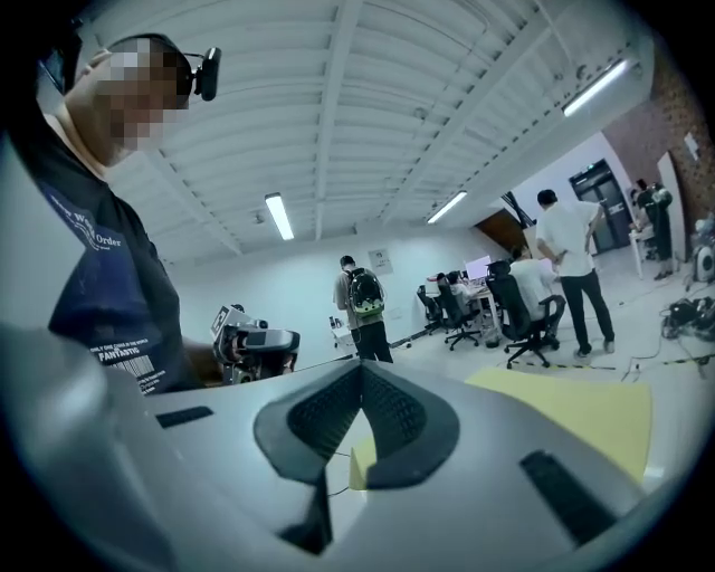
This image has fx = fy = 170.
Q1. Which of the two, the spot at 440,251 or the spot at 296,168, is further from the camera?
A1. the spot at 440,251

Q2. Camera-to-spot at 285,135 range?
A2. roughly 1.35 meters

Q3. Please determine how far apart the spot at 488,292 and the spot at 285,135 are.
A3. roughly 3.28 meters

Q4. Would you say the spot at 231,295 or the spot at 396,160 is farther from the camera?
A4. the spot at 231,295

